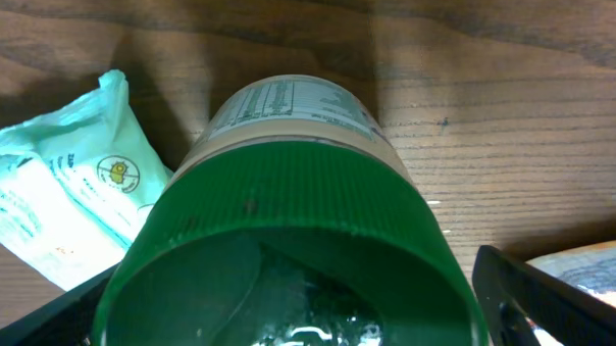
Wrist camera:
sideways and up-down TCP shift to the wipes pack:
Left: 7.1 centimeters, up: 2.5 centimeters
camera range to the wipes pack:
10.3 centimeters
